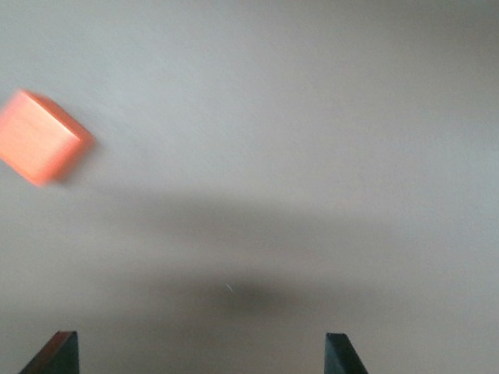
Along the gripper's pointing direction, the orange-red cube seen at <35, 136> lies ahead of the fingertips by 14.6 centimetres.
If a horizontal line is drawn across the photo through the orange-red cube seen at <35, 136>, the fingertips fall below it.
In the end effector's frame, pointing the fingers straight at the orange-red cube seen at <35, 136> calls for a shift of 13.1 centimetres left and 8.4 centimetres up.
